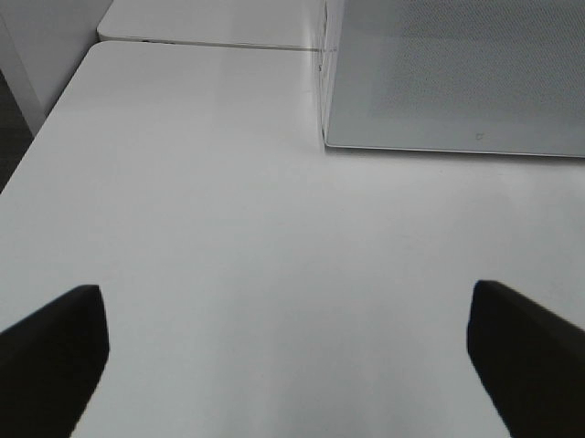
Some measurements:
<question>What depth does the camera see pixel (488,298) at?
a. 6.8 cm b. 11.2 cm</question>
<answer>b</answer>
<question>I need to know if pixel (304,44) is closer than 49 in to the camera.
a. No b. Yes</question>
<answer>b</answer>
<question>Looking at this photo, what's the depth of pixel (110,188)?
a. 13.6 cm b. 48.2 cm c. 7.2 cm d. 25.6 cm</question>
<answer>b</answer>
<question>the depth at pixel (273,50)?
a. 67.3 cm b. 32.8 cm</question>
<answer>a</answer>
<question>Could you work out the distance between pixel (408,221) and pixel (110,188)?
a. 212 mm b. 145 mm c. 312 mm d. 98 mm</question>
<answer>c</answer>
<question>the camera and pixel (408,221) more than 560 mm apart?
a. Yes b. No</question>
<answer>b</answer>
